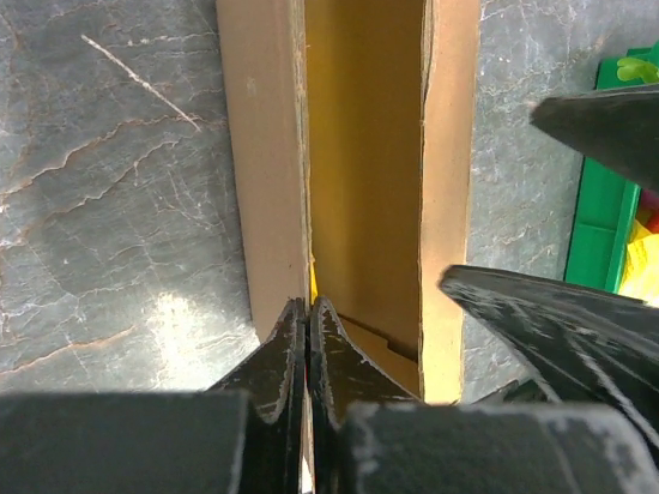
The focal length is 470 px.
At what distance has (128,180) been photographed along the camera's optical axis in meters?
0.24

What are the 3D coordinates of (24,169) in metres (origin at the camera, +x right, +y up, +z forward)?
(-0.139, 0.035, 0.208)

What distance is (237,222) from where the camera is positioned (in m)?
0.28

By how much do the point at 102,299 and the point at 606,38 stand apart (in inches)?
20.93

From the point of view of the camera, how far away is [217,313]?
0.29m

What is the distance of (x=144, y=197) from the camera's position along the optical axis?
244 millimetres

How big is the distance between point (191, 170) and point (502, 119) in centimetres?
28.6

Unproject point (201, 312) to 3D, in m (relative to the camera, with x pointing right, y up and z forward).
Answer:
(-0.077, -0.039, 0.281)

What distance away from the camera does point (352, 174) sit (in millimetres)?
229

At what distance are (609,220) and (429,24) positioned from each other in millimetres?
432

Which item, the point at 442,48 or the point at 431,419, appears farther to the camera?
the point at 442,48

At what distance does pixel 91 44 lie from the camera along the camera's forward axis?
8.35 inches

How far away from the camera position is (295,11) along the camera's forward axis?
0.410 ft

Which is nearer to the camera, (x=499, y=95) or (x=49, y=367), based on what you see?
(x=49, y=367)

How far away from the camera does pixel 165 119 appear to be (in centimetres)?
24.1

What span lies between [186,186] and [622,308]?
0.21 m

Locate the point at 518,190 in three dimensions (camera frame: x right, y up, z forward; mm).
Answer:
(181, 55, 456)

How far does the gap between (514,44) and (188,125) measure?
0.970 ft

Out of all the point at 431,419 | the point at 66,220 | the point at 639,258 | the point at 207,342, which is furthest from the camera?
the point at 639,258

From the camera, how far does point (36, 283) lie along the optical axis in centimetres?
22.2

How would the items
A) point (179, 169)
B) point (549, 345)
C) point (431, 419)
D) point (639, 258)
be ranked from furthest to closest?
point (639, 258) > point (179, 169) > point (549, 345) > point (431, 419)

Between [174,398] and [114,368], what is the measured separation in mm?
254

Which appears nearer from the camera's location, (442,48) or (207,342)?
(442,48)
